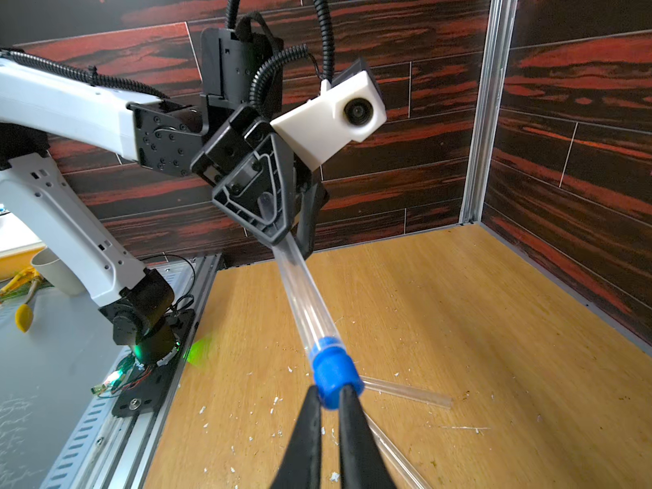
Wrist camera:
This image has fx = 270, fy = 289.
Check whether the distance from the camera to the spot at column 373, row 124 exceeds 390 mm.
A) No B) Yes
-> A)
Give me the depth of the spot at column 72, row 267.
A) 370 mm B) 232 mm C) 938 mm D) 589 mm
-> A)
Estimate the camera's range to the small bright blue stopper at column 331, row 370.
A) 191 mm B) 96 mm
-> B)
